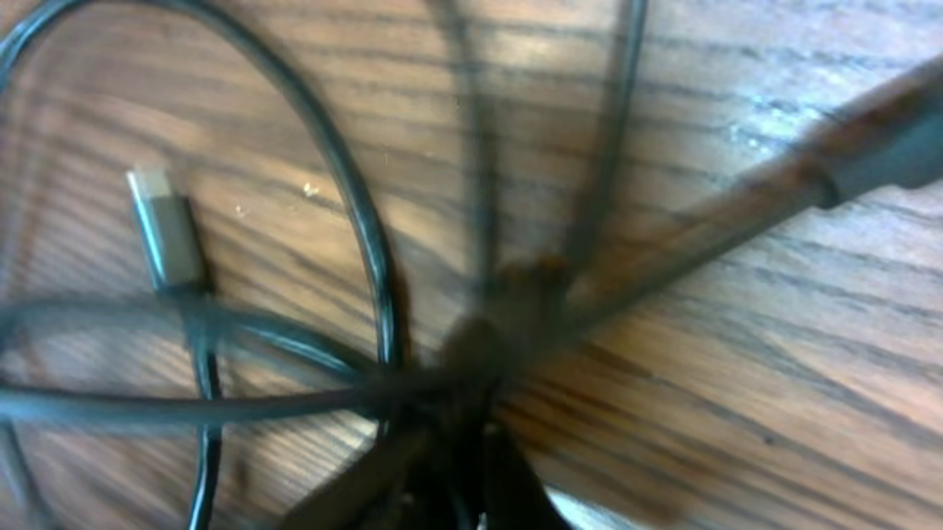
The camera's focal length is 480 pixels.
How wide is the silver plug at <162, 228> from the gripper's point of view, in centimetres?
1.2cm

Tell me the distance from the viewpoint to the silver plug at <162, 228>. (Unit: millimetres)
113mm

